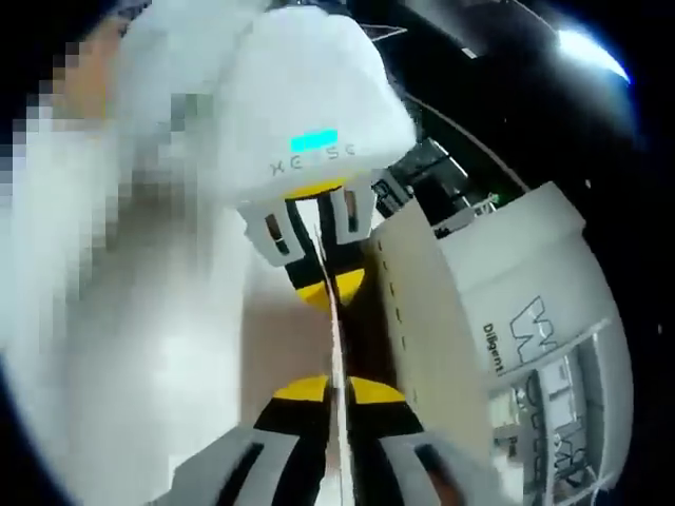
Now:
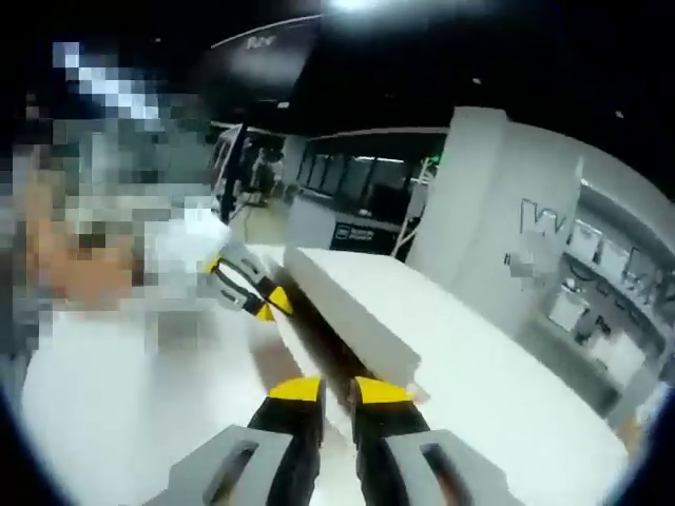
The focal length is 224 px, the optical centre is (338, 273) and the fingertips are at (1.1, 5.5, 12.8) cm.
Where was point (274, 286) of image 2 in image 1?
[357, 265]
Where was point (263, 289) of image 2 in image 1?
[336, 259]
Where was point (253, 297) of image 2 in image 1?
[312, 260]
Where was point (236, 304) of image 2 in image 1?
[283, 257]
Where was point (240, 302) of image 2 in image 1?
[291, 258]
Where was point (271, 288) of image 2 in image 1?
[350, 265]
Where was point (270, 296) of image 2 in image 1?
[338, 275]
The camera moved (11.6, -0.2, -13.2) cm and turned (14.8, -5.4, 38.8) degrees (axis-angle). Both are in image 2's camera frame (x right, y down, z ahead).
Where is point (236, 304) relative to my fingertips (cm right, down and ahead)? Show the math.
Match in image 1: (283, 257)
Lens distortion: too large to triangulate
Estimated depth ≈ 25.5 cm
Right of the camera ≈ -12.6 cm
Down from the camera ≈ 3.8 cm
From the fingertips = (right, down, depth) - fingertips = (-12.6, 3.8, 25.5) - (1.1, 5.5, 12.8) = (-13.7, -1.7, 12.7) cm
Between the fingers? no
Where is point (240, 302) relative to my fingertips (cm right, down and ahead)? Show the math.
Match in image 1: (291, 258)
Lens distortion: too large to triangulate
Estimated depth ≈ 25.8 cm
Right of the camera ≈ -12.1 cm
Down from the camera ≈ 3.6 cm
From the fingertips = (right, down, depth) - fingertips = (-12.1, 3.6, 25.8) - (1.1, 5.5, 12.8) = (-13.2, -1.9, 13.0) cm
Between the fingers? no
